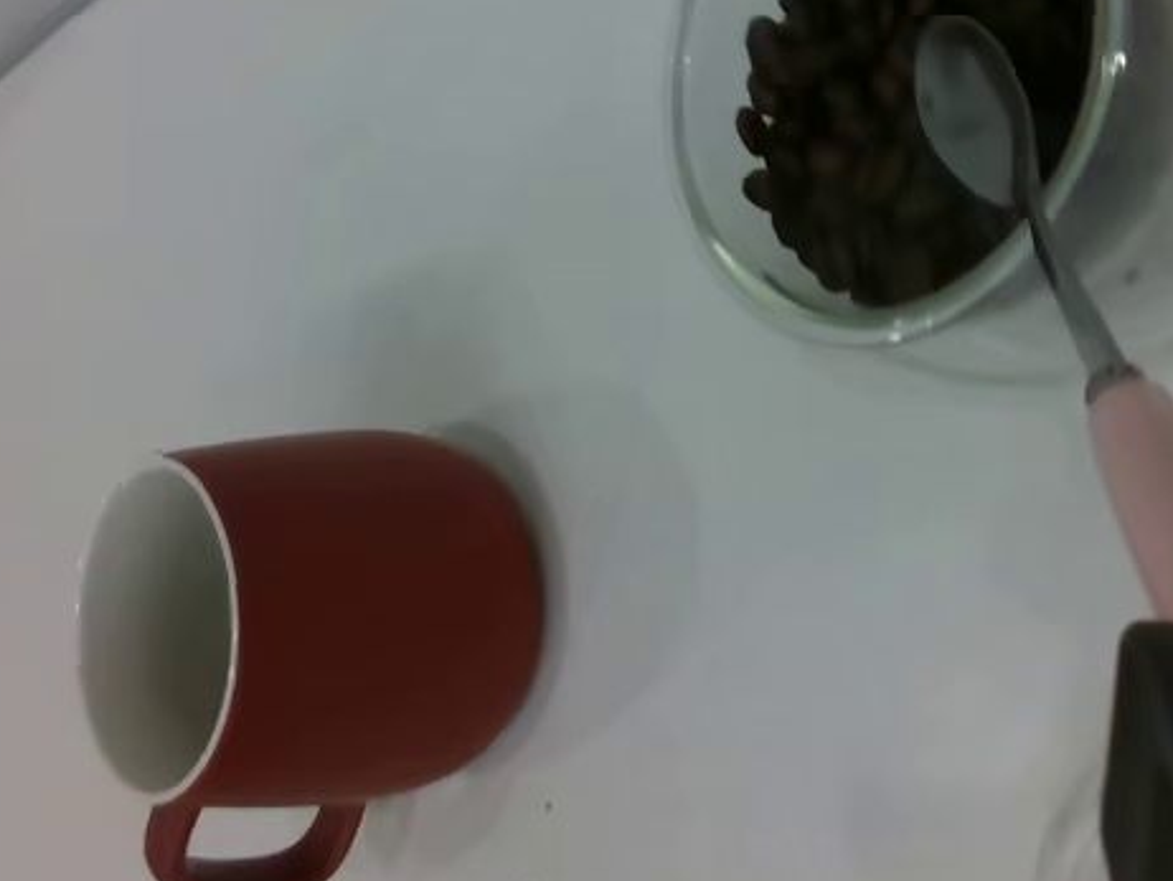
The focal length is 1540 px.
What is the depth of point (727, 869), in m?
0.345
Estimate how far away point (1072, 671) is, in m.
0.291
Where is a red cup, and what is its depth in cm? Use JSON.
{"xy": [311, 610], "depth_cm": 34.0}
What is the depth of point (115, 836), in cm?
53.8
